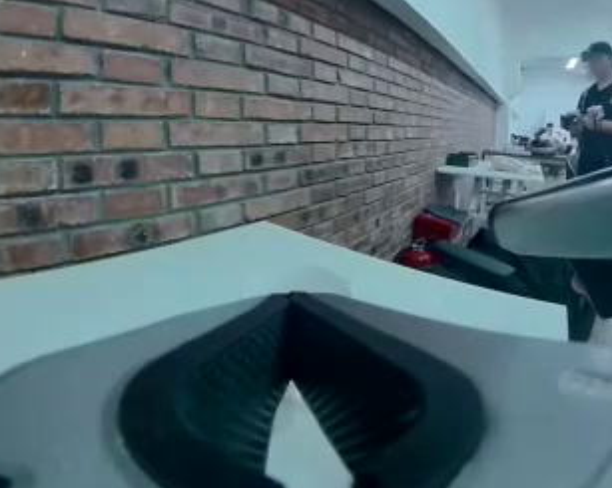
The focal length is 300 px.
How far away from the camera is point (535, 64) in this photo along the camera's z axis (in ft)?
10.945

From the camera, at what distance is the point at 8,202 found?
1.049 ft

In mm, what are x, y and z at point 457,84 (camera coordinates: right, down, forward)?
(1137, -1089, 1869)

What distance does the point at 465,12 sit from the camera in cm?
140.3

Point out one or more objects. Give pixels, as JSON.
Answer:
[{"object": "white table", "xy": [14, 333]}]

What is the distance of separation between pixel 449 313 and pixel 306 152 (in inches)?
21.45

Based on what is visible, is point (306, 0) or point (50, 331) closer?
point (50, 331)

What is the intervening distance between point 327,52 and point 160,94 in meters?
0.533

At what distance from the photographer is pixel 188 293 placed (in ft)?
1.358

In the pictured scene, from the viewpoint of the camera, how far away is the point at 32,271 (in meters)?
0.375

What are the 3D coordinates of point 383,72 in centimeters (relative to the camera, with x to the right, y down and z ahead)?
(31.4, -63.8, 101.2)

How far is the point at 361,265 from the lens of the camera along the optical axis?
1.717 feet

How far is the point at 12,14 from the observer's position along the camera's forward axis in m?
0.223

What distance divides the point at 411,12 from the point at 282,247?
0.986 meters

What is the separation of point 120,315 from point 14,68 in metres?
0.375

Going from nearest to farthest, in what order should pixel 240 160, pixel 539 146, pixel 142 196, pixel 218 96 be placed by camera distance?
pixel 142 196, pixel 218 96, pixel 240 160, pixel 539 146

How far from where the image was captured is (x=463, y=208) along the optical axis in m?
1.748

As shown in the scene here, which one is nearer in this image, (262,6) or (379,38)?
(262,6)
